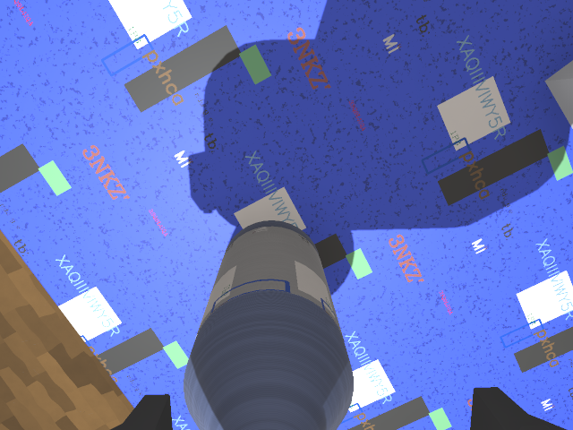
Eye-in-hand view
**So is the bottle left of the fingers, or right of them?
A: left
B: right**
A

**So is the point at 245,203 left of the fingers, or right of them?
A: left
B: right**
A

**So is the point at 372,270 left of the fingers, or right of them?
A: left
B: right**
B

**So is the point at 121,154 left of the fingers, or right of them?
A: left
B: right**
A

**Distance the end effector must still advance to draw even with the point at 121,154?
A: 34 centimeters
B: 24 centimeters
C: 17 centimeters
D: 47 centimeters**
C

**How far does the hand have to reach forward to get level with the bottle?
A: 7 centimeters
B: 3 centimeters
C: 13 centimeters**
B

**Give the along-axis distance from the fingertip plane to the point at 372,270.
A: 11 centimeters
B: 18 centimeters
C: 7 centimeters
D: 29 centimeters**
B

